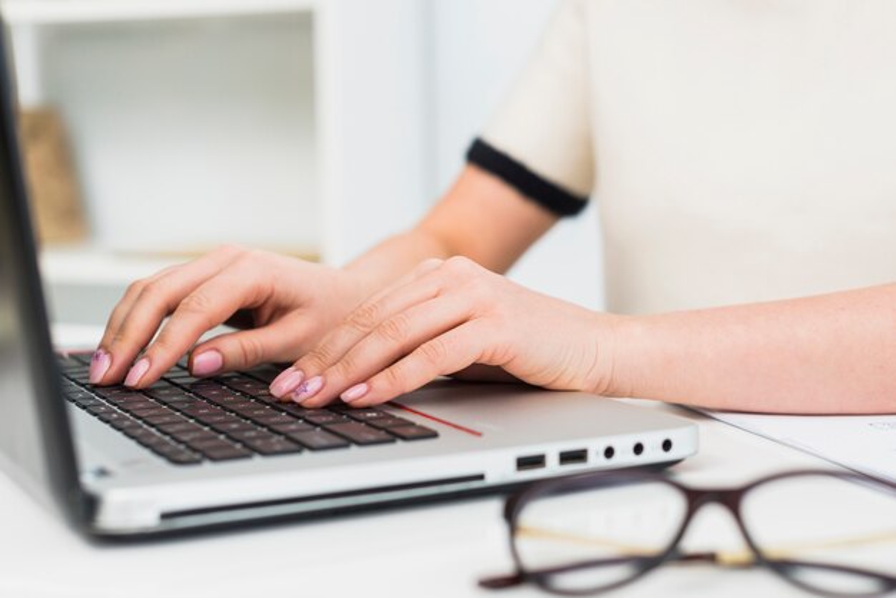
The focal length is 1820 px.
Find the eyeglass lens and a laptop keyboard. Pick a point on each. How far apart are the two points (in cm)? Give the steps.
Eyeglass lens: pixel (599, 532), depth ≈ 61.9 cm
Laptop keyboard: pixel (226, 415), depth ≈ 72.9 cm
Offset across the image ≈ 14.4 cm
Depth offset = 72.9 − 61.9 = 11.0 cm
Total distance = √(offset across the image² + depth offset²) = √(14.4² + 11.0²) = 18.1 cm
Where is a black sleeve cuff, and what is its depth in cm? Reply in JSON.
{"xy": [524, 179], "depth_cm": 121.2}
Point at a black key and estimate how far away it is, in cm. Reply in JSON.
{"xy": [359, 434], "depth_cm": 68.3}
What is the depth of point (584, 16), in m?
1.206
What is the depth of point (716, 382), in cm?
81.1
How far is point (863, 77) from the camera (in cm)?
102.0
